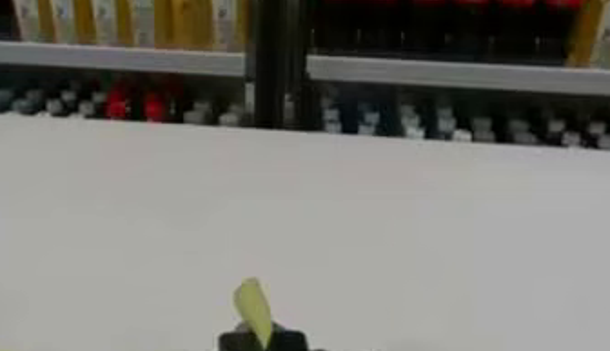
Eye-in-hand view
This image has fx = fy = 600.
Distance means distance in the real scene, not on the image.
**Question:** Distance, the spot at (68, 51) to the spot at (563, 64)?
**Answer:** Best guess: 0.863 meters.

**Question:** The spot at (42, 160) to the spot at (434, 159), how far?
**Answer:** I get 0.341 meters.

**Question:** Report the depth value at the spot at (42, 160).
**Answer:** I'd estimate 0.499 meters.

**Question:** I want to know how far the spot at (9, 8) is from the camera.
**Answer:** The spot at (9, 8) sits about 1.077 meters away.

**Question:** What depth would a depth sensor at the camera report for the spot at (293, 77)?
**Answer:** The spot at (293, 77) sits about 1.008 meters away.

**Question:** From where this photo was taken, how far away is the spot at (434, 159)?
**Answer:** Looks like 0.542 meters.

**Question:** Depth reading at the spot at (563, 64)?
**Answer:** About 1.071 meters.

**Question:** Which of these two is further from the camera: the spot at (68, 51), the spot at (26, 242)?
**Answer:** The spot at (68, 51) is the farther one.

